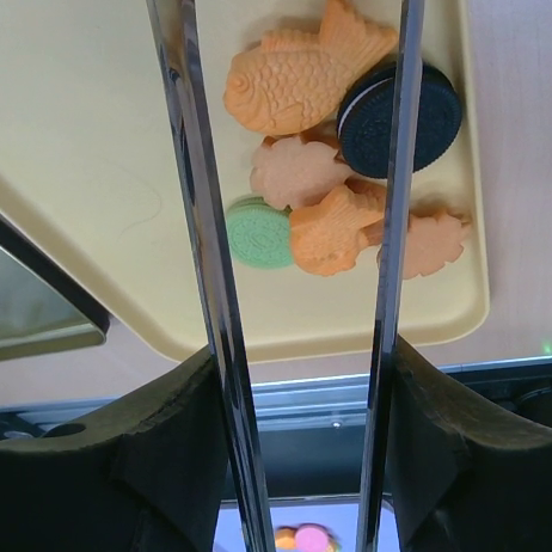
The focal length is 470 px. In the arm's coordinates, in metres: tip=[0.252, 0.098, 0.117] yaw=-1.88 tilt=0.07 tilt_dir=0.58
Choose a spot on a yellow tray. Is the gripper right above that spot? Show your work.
Yellow tray: at (60, 167)
Spot straight below the gripper: (320, 202)
Offset right in the picture ≈ -0.121 m
Offset up in the picture ≈ 0.000 m
Picture right, in the arm's axes = (cos(yaw), sin(yaw)) = (cos(-1.88), sin(-1.88)) = (-0.304, -0.953)
Picture up, in the arm's axes = (-sin(yaw), cos(yaw)) = (0.953, -0.304)
Move = offset right · picture right + offset up · picture up = -0.121 · (-0.304, -0.953) + 0.000 · (0.953, -0.304) = (0.037, 0.115) m
New position = tip + move = (0.252, 0.098) + (0.037, 0.115) = (0.289, 0.213) m
Length of the move = √(0.037² + 0.115²) = 0.121 m
Lined up (within 0.02 m)? 0.121 ≥ 0.02, so no
